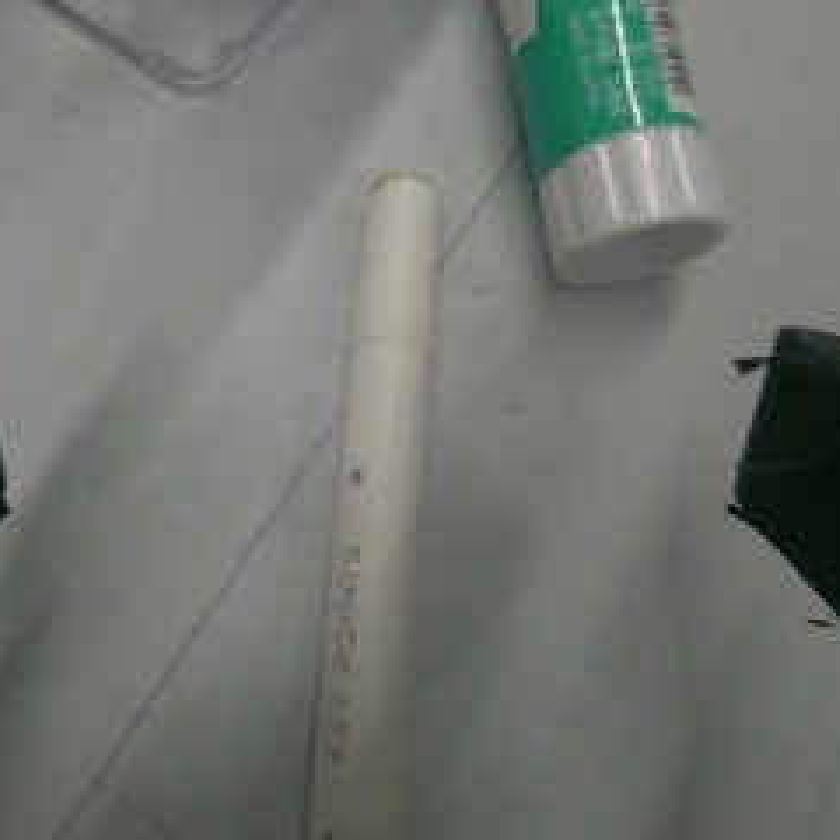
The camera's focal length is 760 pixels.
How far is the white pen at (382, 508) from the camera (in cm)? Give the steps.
True size ≈ 1.2 cm
Opposite edges: (338, 505), (418, 511)
Size in the image = √((418 − 338)² + (511 − 505)²) = 80 px
Distance = focal length × true size ÷ size in the image = 760 × 1.2 ÷ 80 = 11.4 cm
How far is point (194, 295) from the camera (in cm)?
12.2
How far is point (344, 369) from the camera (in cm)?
12.1
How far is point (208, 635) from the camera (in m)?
0.111
